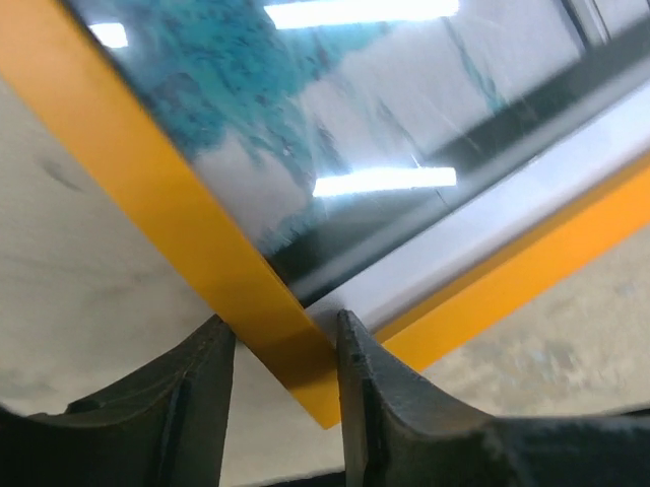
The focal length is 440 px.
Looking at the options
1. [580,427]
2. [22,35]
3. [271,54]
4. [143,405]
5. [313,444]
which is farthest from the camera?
[313,444]

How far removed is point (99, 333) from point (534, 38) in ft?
0.546

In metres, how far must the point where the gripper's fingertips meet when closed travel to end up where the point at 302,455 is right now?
0.072

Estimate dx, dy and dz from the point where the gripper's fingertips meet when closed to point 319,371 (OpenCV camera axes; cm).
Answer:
(1.1, 1.9, 0.2)

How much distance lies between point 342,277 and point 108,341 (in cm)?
8.2

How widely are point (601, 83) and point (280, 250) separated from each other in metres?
0.118

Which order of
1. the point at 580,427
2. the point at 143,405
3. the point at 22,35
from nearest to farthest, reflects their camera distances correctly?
1. the point at 580,427
2. the point at 143,405
3. the point at 22,35

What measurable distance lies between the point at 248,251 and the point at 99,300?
53 millimetres

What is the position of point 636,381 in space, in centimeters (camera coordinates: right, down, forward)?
(14.9, 6.6, 21.1)

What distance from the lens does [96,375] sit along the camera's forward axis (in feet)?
0.482

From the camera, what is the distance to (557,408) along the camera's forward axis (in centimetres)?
20.6

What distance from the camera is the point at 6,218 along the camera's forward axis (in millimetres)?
121

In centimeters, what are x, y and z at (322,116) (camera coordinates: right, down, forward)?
(-0.1, -3.8, 12.9)

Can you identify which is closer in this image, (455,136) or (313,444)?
(455,136)

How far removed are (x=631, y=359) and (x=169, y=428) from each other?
0.217 meters

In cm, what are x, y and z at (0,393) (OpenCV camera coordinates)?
(-11.0, 5.1, 14.1)

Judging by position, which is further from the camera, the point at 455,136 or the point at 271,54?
the point at 455,136

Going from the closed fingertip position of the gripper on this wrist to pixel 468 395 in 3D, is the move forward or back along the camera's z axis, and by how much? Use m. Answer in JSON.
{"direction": "forward", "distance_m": 0.042}

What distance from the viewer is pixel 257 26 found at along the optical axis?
11.6cm

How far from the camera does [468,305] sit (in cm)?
15.6

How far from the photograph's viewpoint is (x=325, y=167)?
13.5 cm

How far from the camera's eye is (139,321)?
0.467 ft

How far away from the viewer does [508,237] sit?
6.23 inches

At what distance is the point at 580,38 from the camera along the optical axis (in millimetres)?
137

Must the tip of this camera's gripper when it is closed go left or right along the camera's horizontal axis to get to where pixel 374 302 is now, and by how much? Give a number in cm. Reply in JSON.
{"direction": "right", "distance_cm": 3.0}

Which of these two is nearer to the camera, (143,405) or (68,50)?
(143,405)
